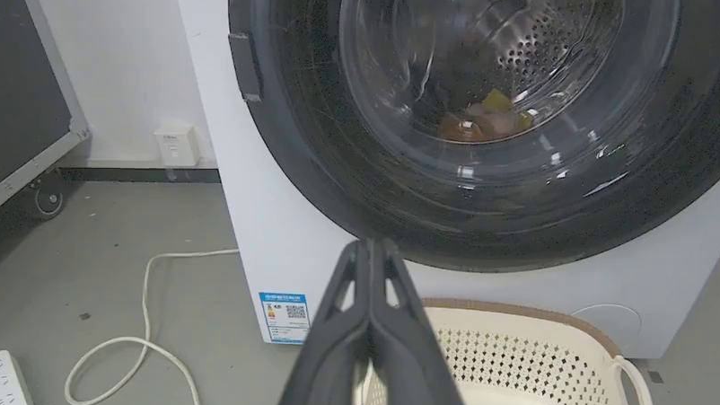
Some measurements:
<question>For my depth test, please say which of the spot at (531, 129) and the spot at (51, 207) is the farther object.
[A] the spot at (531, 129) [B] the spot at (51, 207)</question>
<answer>[B]</answer>
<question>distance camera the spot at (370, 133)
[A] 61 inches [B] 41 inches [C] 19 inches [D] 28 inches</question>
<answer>[C]</answer>
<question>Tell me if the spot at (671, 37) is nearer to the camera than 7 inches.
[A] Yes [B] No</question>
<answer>[B]</answer>
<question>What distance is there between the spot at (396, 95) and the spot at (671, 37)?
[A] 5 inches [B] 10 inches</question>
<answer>[B]</answer>
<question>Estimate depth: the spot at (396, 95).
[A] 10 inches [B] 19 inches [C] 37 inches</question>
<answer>[B]</answer>
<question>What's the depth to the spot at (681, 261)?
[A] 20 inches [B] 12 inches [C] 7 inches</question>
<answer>[A]</answer>
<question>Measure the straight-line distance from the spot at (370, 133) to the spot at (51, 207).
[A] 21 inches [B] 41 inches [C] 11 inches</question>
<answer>[B]</answer>
